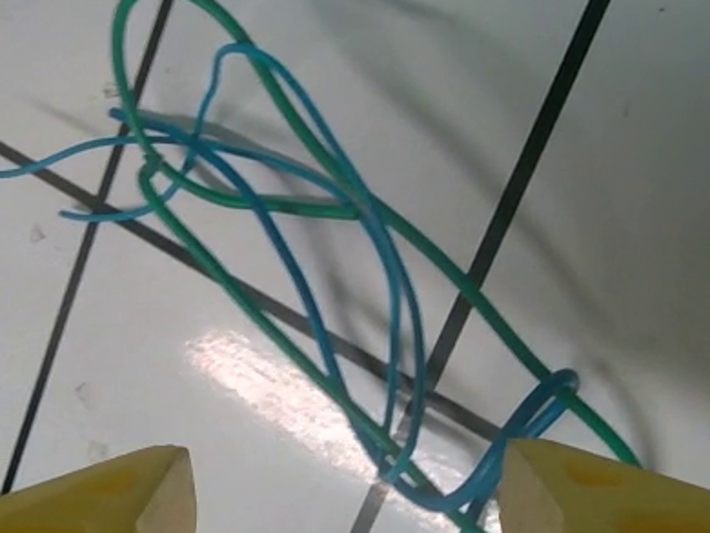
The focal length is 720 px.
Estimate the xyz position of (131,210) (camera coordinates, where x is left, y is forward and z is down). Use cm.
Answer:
(5.9, 18.6, -1.5)

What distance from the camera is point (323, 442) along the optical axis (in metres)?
0.17

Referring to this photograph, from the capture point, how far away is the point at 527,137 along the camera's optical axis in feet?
0.48

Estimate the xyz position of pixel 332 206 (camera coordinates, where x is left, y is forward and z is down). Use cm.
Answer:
(0.5, 16.3, -1.4)

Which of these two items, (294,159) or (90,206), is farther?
(90,206)

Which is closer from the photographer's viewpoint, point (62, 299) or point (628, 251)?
point (628, 251)

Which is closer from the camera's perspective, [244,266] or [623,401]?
[623,401]

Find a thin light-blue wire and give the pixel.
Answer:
[24, 170]

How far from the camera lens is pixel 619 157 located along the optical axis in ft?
0.45

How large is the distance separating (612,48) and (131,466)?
4.45 inches

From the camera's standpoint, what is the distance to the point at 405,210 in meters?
0.16

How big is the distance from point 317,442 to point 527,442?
0.291ft

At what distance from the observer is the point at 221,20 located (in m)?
0.17

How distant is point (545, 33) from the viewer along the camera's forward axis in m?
0.14

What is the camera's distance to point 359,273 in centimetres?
16.2

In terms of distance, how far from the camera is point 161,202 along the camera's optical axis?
17.9cm

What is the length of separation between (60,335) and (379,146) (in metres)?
0.11
